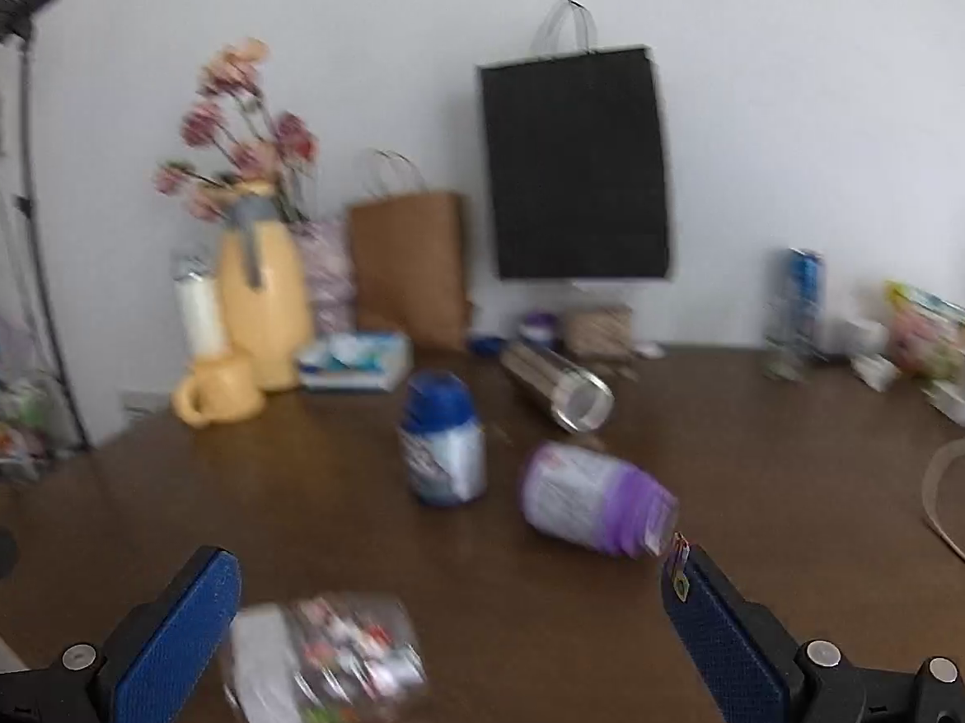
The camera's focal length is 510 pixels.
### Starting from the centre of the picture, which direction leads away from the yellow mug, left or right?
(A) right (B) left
(A)

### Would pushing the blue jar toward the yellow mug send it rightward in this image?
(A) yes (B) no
(B)

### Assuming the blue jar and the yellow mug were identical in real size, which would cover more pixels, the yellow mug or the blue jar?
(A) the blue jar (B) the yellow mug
(A)

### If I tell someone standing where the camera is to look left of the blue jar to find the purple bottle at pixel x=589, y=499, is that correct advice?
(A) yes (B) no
(B)

